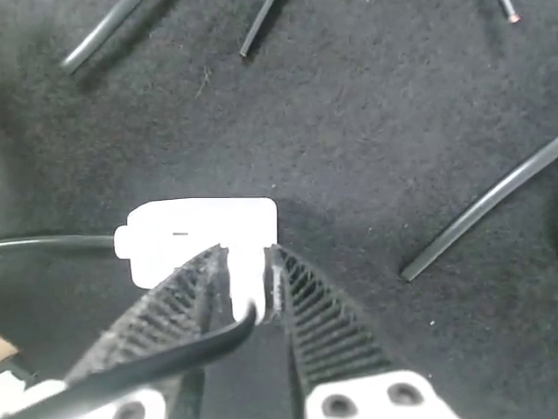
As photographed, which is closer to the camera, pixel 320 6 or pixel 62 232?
pixel 320 6

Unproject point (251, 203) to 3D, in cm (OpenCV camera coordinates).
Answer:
(-0.9, -0.2, 13.0)

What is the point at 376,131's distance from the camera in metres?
0.137

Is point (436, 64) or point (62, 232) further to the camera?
point (62, 232)

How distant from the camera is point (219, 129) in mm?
141

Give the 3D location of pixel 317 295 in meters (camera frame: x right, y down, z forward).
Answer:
(0.009, 0.021, 0.104)

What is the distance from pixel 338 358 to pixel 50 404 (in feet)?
0.175

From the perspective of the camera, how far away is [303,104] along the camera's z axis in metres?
0.137

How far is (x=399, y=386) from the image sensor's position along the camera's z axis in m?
0.080

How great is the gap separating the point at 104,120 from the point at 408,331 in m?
0.130

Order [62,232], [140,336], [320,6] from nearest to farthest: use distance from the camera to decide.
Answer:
[140,336] < [320,6] < [62,232]

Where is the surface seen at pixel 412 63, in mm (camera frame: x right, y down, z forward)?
(42, -46, 132)

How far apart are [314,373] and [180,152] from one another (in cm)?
8.9

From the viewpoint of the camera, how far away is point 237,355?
0.517 feet

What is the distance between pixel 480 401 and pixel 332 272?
0.234ft

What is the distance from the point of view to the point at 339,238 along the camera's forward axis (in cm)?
14.5

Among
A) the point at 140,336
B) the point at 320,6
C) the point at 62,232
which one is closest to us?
the point at 140,336

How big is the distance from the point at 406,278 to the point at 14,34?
0.158 m

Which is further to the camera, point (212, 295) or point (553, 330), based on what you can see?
point (553, 330)

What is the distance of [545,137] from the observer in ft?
0.439

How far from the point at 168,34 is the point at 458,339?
0.469ft

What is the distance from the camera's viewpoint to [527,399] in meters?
0.152

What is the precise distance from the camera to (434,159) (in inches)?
5.42
